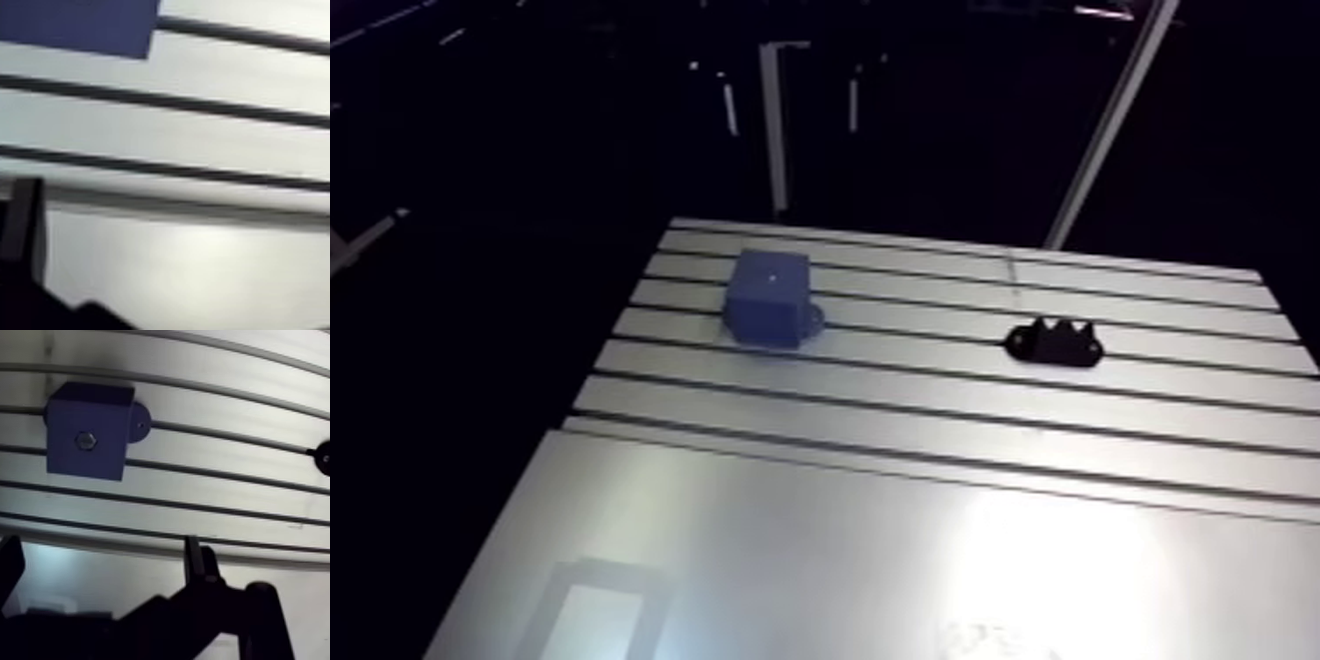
Find how much deeper the slotted table located at (275,106) is than the blue block located at (43,23) in this image. Answer: 12.6 cm
the depth at point (209,214)? Answer: 46.9 cm
Report the depth value at point (262,279). Answer: 51.0 cm
The slotted table located at (275,106) to point (262,279), how far? Answer: 14.5 cm
Tell me how far it is between point (15,148) and point (78,76). Answer: 6.8 cm
